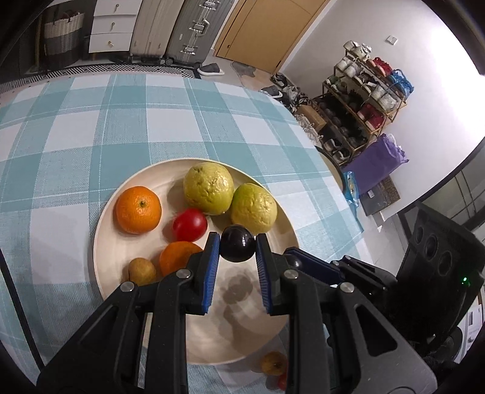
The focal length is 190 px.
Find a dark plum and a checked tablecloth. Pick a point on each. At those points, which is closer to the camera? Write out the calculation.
Dark plum: at (236, 248), depth ≈ 11.6 cm
Checked tablecloth: at (91, 127), depth ≈ 18.1 cm
Comparison: 11.6 < 18.1
Closer to the camera: dark plum
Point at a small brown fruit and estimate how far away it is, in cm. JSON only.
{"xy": [142, 271], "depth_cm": 11.8}
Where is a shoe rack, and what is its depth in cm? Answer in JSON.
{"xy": [364, 100], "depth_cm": 120.6}
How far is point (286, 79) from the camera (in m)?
2.068
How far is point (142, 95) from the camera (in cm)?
25.1
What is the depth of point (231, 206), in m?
0.184
